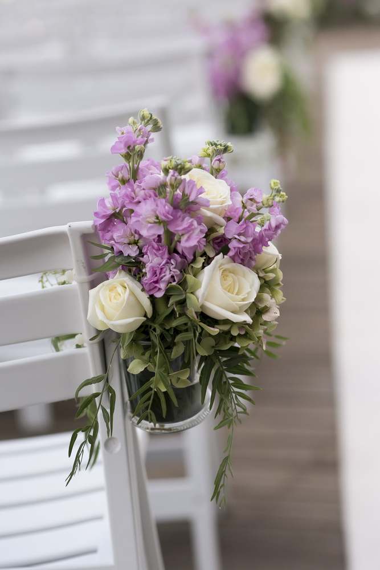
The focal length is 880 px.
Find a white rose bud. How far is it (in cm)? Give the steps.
Pixel: (227, 289)
Edge pixels: (215, 257), (238, 322)
Size in pixels = √((238 - 215)² + (322 - 257)²) = 69 px
Physical size ≈ 6.4 cm
Depth = focal length × physical size / size in pixels = 880 × 6.4 / 69 = 81.6 cm
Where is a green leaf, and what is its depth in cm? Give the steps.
Pixel: (111, 405)
Edge pixels: (109, 384), (111, 434)
Size in pixels = √((111 - 109)² + (434 - 384)²) = 50 px
Physical size ≈ 4.9 cm
Depth = focal length × physical size / size in pixels = 880 × 4.9 / 50 = 86.2 cm
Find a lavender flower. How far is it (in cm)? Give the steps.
Pixel: (160, 268)
Edge pixels: (158, 296), (162, 245)
Size in pixels = √((162 - 158)² + (296 - 245)²) = 51 px
Physical size ≈ 4.7 cm
Depth = focal length × physical size / size in pixels = 880 × 4.7 / 51 = 81.1 cm
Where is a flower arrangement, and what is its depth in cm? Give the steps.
Pixel: (182, 283)
Edge pixels: (156, 117), (213, 496)
Size in pixels = √((213 - 156)² + (496 - 117)²) = 383 px
Physical size ≈ 36.4 cm
Depth = focal length × physical size / size in pixels = 880 × 36.4 / 383 = 83.6 cm
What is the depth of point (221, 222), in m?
0.83
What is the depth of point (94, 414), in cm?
92.7
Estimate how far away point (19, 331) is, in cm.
86.0
